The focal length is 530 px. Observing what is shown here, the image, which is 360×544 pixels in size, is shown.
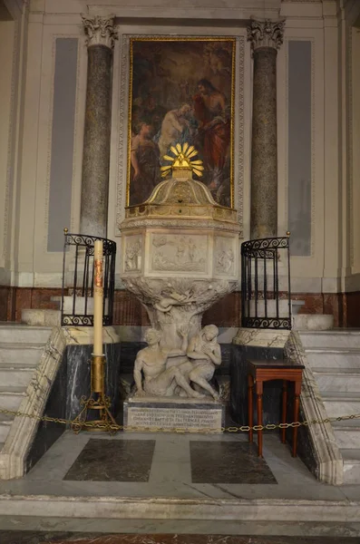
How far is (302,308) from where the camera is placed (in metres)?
8.34

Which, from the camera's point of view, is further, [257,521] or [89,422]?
[89,422]

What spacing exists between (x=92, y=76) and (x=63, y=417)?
568 centimetres

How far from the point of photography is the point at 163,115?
344 inches

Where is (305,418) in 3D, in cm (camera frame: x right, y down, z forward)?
(103, 120, 434)

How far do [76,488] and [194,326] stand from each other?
8.14 ft

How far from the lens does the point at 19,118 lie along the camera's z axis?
8.49 metres

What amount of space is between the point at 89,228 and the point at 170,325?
312 centimetres

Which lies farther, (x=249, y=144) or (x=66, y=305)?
(x=249, y=144)

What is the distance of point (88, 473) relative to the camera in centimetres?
386

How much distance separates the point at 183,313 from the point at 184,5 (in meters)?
5.56

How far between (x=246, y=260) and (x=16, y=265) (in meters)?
3.98

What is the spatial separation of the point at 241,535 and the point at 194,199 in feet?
11.2

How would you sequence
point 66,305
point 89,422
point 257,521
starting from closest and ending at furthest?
point 257,521, point 89,422, point 66,305

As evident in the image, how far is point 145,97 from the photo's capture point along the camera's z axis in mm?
8750

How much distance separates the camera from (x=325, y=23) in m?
8.72

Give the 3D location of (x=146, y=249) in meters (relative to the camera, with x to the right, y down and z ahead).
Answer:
(-0.34, -0.23, 5.37)

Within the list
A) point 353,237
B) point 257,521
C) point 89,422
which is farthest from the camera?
point 353,237

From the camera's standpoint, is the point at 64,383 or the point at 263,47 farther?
the point at 263,47

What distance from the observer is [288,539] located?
302 cm

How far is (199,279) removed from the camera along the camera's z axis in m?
5.35

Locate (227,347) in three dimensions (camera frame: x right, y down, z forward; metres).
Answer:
(0.67, 1.07, 7.50)

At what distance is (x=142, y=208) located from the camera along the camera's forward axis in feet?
18.0
